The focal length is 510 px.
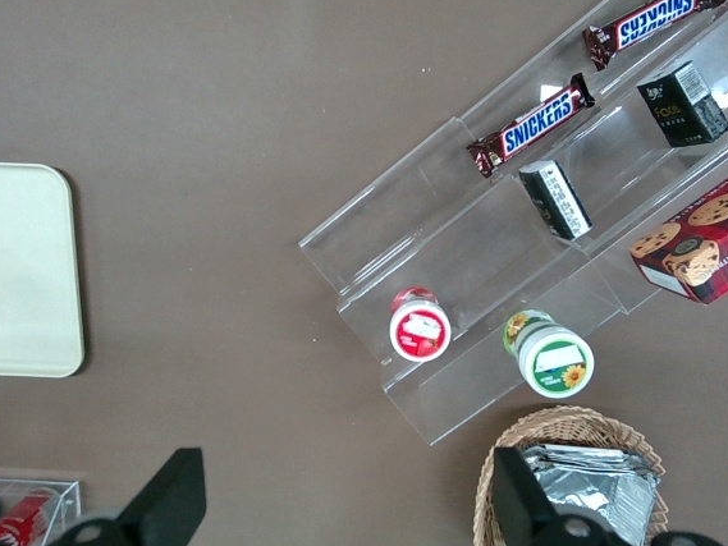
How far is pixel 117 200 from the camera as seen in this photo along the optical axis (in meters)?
0.598

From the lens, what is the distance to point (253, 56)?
22.05 inches

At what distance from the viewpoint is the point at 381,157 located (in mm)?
576

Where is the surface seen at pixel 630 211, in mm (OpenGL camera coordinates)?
(292, 67, -548)

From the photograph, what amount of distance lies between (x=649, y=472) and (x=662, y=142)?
1.221ft

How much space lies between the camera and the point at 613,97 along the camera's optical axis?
53.7 cm

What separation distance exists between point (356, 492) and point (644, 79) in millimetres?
572

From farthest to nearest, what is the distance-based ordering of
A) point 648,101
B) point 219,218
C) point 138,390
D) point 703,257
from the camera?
point 138,390 > point 219,218 > point 648,101 > point 703,257

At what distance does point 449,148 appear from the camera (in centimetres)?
56.9

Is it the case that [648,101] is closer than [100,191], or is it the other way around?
[648,101]

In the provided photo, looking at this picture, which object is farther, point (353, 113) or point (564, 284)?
point (353, 113)

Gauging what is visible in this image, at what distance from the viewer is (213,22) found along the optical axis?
55.5 cm

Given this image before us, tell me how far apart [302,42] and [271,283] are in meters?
0.270

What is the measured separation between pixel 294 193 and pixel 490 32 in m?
0.277

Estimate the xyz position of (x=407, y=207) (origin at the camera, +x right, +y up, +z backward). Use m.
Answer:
(0.050, 0.075, -0.583)

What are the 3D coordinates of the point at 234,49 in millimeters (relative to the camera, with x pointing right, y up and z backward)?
(-139, 242, -559)

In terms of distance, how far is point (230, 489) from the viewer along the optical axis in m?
0.662

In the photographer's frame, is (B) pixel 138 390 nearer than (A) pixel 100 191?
No

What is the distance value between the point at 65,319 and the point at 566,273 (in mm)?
574

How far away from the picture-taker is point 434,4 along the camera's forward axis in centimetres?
54.4

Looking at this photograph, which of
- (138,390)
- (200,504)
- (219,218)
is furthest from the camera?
(138,390)

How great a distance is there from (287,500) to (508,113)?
0.549 meters

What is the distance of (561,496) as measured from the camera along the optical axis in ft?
1.870
